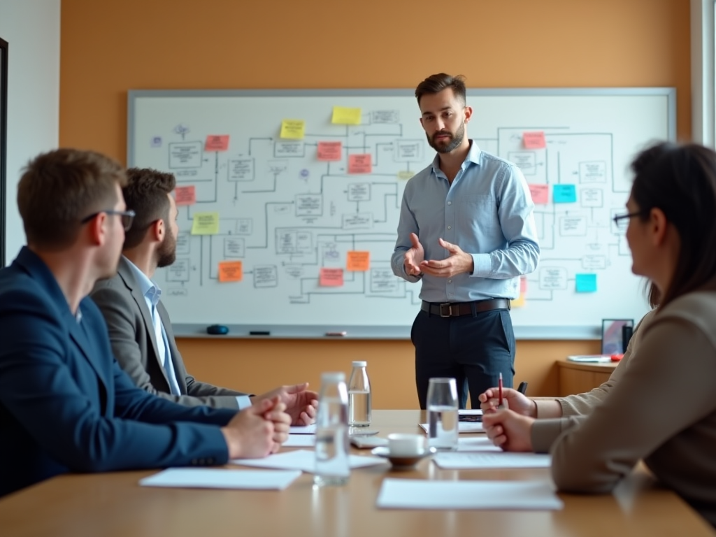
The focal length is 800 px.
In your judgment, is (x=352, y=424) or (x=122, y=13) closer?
(x=352, y=424)

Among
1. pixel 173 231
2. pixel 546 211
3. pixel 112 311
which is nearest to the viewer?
pixel 112 311

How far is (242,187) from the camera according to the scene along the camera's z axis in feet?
14.5

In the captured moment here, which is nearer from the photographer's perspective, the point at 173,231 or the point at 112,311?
the point at 112,311

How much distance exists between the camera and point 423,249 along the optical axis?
10.5ft

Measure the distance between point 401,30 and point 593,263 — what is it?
1.67 metres

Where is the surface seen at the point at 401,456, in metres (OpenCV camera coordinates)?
(0.08, 0.35, 1.48)

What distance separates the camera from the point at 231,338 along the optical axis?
4.38m

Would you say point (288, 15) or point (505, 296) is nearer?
point (505, 296)

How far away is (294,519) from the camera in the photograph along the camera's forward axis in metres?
1.13

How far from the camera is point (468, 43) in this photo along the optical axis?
4422mm

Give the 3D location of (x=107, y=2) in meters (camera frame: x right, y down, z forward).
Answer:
(-1.43, -1.52, 4.55)

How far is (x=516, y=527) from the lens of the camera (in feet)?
3.56

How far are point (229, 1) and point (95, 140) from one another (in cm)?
110

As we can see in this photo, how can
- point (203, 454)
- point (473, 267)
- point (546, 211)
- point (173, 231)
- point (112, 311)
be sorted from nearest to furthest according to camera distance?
point (203, 454), point (112, 311), point (173, 231), point (473, 267), point (546, 211)

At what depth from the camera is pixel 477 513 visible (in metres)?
1.16

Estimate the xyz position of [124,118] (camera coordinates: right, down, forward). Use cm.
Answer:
(-133, -85, 454)

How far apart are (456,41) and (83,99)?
214cm

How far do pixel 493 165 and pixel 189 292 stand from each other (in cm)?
199

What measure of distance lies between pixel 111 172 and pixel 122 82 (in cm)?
312

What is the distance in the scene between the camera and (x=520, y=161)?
435 centimetres

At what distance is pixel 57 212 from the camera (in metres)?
1.57

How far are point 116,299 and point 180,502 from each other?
925mm
